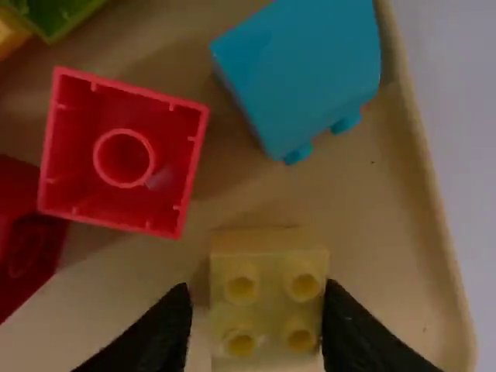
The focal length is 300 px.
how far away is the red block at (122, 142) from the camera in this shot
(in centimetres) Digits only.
7.4
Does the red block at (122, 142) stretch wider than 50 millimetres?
No
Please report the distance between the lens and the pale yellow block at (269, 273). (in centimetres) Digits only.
8.1
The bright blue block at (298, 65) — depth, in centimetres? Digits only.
6.1
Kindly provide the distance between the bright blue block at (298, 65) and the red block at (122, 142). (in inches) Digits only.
1.8
